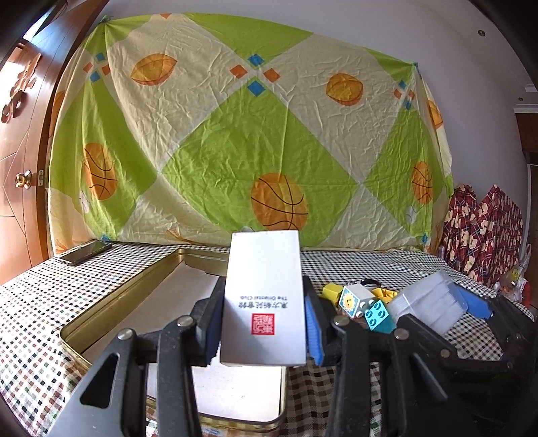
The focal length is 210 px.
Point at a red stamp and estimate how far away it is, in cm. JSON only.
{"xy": [262, 322], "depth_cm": 9.0}
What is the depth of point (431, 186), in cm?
57.0
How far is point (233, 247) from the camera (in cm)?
11.8
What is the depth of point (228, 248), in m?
0.546
